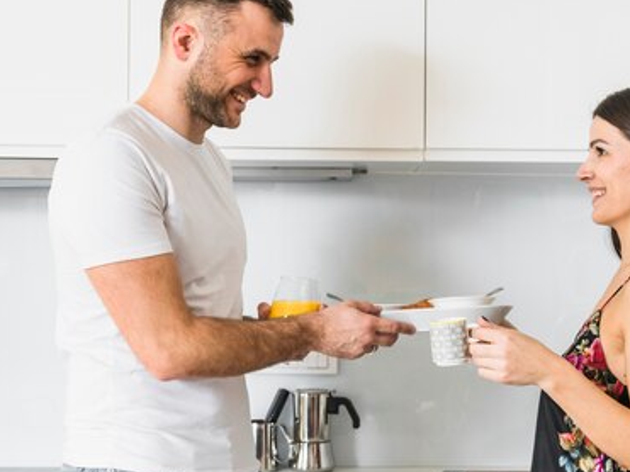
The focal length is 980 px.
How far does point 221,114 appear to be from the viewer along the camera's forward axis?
1624 millimetres

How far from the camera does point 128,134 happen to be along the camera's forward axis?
4.83 feet

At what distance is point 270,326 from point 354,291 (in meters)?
0.84

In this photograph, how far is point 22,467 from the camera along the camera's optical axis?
2346mm

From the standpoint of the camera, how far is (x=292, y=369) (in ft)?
7.63

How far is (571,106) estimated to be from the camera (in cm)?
200

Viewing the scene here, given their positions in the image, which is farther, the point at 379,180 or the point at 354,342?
the point at 379,180

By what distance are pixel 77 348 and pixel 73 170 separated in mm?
268

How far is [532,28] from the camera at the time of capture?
201 cm

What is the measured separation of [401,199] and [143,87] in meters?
0.68

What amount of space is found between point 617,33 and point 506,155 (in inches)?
13.3

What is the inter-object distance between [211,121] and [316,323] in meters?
0.37

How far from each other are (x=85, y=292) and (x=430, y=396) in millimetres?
1095

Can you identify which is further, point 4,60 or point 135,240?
point 4,60

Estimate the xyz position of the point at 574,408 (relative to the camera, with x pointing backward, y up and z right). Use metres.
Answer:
(-1.35, -0.24, 0.37)

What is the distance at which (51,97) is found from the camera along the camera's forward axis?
2038 mm

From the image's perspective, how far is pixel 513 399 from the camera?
2321mm

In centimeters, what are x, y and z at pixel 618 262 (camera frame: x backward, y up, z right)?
(-231, -6, 73)

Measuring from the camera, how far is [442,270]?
2340mm

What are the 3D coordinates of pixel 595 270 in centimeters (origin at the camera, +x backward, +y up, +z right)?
(-232, -8, 68)

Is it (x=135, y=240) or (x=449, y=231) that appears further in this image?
(x=449, y=231)
